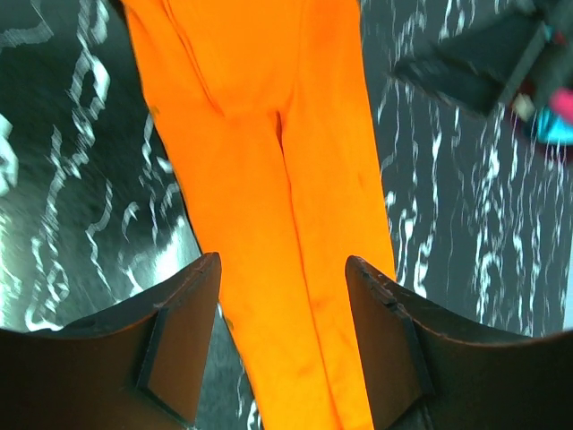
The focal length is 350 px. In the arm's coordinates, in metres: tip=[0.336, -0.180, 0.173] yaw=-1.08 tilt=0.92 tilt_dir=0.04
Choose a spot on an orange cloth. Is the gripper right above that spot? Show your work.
Orange cloth: pixel (255, 89)
Going straight down, the gripper lands at: (185, 228)
Offset right in the picture: about 0.057 m
Offset up in the picture: about 0.120 m
Picture right, in the arm's axes = (cos(yaw), sin(yaw)) = (cos(-1.08), sin(-1.08)) = (0.471, -0.882)
Picture up, in the arm's axes = (-sin(yaw), cos(yaw)) = (0.882, 0.471)
Move = offset right * picture right + offset up * picture up = 0.057 * (0.471, -0.882) + 0.120 * (0.882, 0.471) = (0.133, 0.006) m
Target = tip + move = (0.336, -0.180) + (0.133, 0.006) = (0.469, -0.174) m
Distance to move = sqrt(0.133^2 + 0.006^2) = 0.133 m
Lined up (within 0.02 m)? 0.133 >= 0.02, so no
